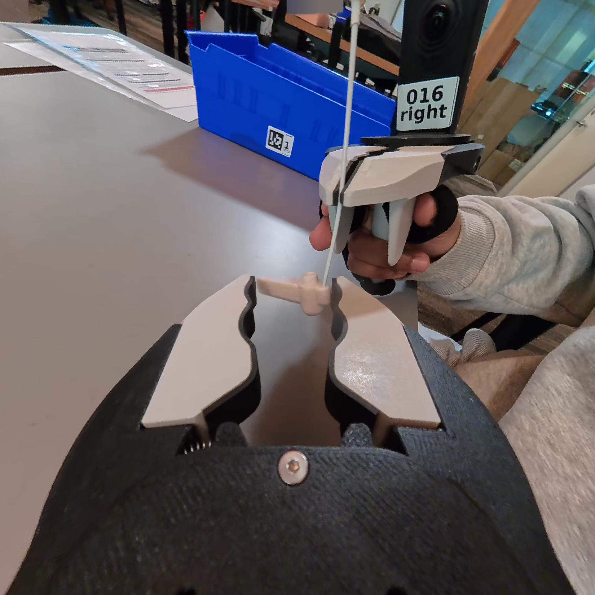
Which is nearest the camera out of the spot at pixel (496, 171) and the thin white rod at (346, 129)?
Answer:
The thin white rod at (346, 129).
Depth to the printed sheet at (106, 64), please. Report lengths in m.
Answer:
Approx. 0.426 m.
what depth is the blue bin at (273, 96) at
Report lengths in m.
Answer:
Approx. 0.323 m.
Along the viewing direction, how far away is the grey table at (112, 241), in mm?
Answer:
Approx. 210 mm.
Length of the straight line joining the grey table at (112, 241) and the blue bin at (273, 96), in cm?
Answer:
Approx. 27.1 cm.
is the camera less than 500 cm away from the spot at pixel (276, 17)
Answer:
Yes.
